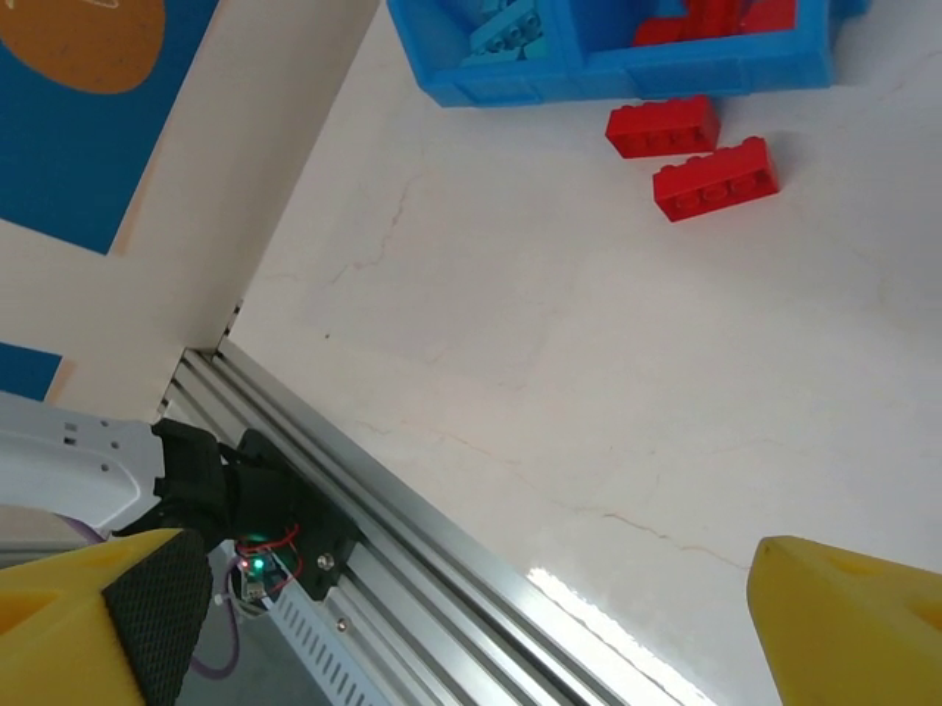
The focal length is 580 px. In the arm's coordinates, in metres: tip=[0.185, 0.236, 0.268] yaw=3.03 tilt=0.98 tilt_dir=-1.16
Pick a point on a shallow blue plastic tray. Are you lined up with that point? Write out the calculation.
Shallow blue plastic tray: pixel (590, 62)
Where the gripper would land if lowered vertically: (778, 559)
Gap right in the picture: about -0.054 m
Gap up in the picture: about 0.304 m
Picture right, in the arm's axes = (cos(yaw), sin(yaw)) = (cos(3.03), sin(3.03)) = (-0.994, 0.111)
Picture up, in the arm's axes = (-sin(yaw), cos(yaw)) = (-0.111, -0.994)
Move = gap right * picture right + gap up * picture up = -0.054 * (-0.994, 0.111) + 0.304 * (-0.111, -0.994) = (0.020, -0.308) m
Goal = tip + move = (0.185, 0.236) + (0.020, -0.308) = (0.205, -0.072) m
Distance to move = sqrt(0.020^2 + (-0.308)^2) = 0.309 m
Lined up (within 0.02 m)? 0.309 >= 0.02, so no
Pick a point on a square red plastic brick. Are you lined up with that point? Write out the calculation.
Square red plastic brick: pixel (738, 175)
Where the gripper would land if lowered vertically: (778, 559)
Gap right in the picture: about 0.017 m, after correcting for the viewing angle (in raw pixels, the point is left of the landing spot)
Gap up in the picture: about 0.202 m
Picture right, in the arm's axes = (cos(yaw), sin(yaw)) = (cos(3.03), sin(3.03)) = (-0.994, 0.111)
Picture up, in the arm's axes = (-sin(yaw), cos(yaw)) = (-0.111, -0.994)
Move = gap right * picture right + gap up * picture up = 0.017 * (-0.994, 0.111) + 0.202 * (-0.111, -0.994) = (-0.039, -0.199) m
Goal = tip + move = (0.185, 0.236) + (-0.039, -0.199) = (0.146, 0.037) m
Distance to move = sqrt((-0.039)^2 + (-0.199)^2) = 0.203 m
Lined up (within 0.02 m)? 0.203 >= 0.02, so no
